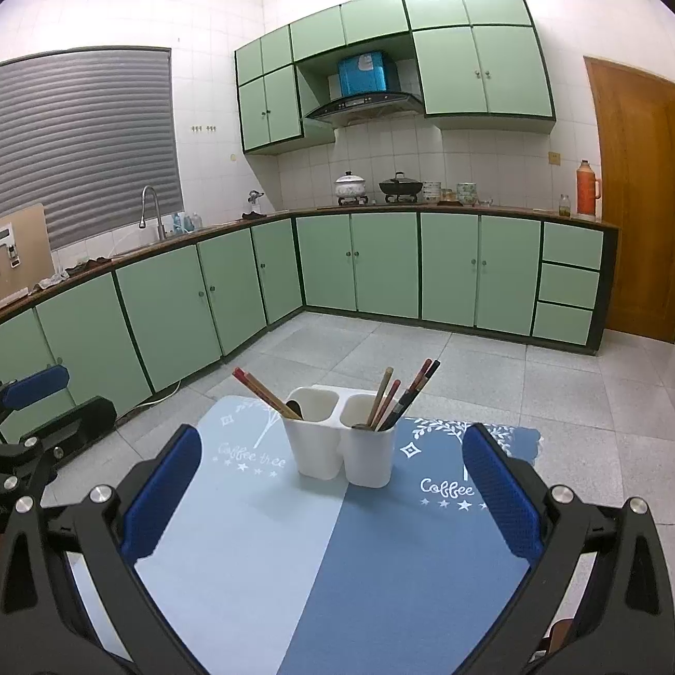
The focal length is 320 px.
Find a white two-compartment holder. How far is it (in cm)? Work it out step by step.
Position in the image: (324, 441)
Edges: (285, 429), (394, 442)
Size in pixels = sqrt((394 - 285)^2 + (442 - 429)^2) = 110 px
Actual size: about 14.1 cm
Depth = focal length * actual size / size in pixels = 320 * 14.1 / 110 = 41.0 cm
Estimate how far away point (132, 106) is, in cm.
138.5
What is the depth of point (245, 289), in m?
1.929
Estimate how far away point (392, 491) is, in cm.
40.7
